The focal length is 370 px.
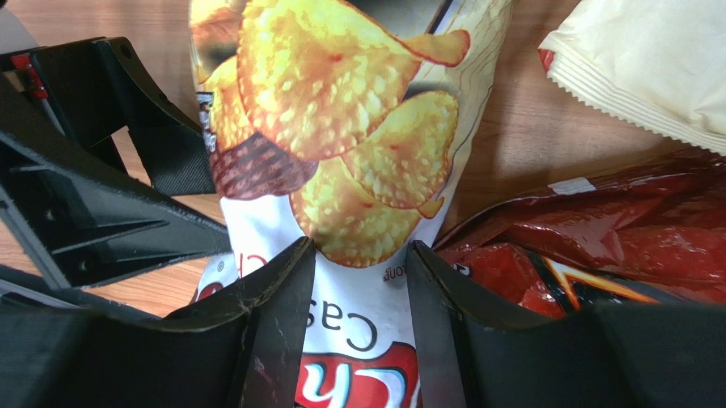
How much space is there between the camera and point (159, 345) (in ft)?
0.148

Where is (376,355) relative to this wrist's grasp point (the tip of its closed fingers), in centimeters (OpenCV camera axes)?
(0.8, 4.6, 0.2)

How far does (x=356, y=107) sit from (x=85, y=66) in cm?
16.1

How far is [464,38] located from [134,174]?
0.268 metres

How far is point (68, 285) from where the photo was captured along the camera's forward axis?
0.557ft

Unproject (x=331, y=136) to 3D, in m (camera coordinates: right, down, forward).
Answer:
(-0.010, -0.024, 0.134)

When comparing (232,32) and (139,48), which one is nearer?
(232,32)

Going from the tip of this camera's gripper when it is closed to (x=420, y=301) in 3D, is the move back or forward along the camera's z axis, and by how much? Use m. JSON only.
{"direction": "back", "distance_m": 0.042}

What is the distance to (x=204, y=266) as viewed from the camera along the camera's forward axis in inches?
11.08

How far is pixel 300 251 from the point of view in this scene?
0.125 metres

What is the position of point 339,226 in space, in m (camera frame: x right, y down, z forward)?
(-0.007, 0.009, 0.143)

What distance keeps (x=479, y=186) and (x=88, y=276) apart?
8.12 inches

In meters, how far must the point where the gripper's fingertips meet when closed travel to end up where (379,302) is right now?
0.025

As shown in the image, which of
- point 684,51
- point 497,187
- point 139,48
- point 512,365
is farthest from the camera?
point 139,48

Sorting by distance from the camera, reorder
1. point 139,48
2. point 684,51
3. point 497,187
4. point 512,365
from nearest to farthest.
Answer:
point 512,365 < point 684,51 < point 497,187 < point 139,48

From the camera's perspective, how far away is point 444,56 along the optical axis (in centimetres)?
12.8

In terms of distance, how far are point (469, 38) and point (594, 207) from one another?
81mm

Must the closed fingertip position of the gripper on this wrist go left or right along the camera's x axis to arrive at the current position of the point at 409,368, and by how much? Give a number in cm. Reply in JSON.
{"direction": "right", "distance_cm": 2.2}

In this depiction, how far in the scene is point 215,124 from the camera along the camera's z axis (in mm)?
149

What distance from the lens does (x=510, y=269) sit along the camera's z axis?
14.5 cm

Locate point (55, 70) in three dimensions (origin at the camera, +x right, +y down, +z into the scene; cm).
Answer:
(-14.5, -6.3, 17.3)

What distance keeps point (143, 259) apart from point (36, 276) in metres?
0.281

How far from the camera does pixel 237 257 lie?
15.7 cm

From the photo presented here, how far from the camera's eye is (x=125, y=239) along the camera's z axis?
0.176 meters

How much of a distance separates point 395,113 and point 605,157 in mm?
118

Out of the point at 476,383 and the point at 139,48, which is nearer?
the point at 476,383

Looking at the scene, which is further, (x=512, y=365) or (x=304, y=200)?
(x=304, y=200)
